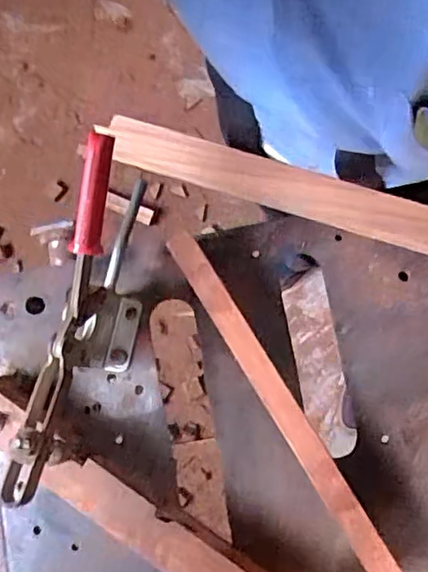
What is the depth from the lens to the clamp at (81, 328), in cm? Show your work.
Edges: (112, 138), (19, 507)
Physical size across the line of sight ~ 31.7 cm
Apparent size = sqrt((112 - 19)**2 + (507 - 138)**2) = 381 px
Focal length ~ 580 px
Depth = focal length * physical size / apparent size = 580 * 31.7 / 381 = 48.3 cm
